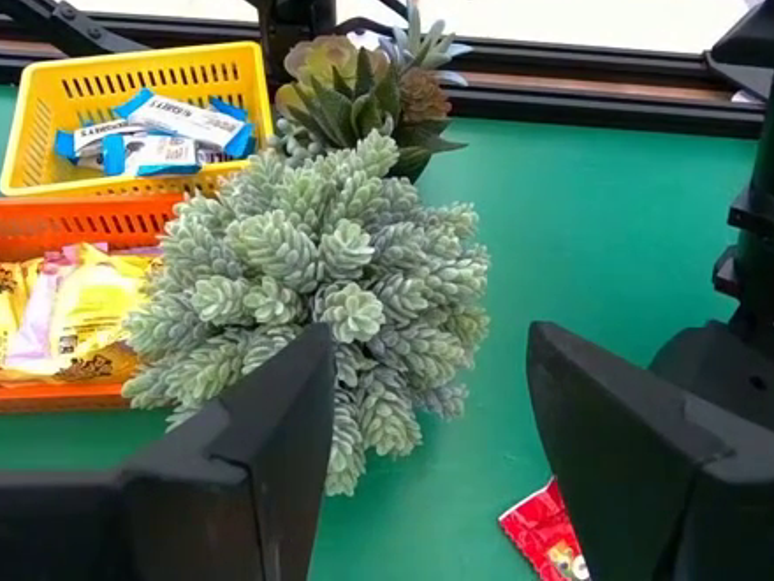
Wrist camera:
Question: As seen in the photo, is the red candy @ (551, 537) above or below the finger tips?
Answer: Below

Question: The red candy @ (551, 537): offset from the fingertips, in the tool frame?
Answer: Right by 7.5 cm, down by 16.3 cm and forward by 11.1 cm

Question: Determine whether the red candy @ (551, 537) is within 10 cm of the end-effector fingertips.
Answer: No

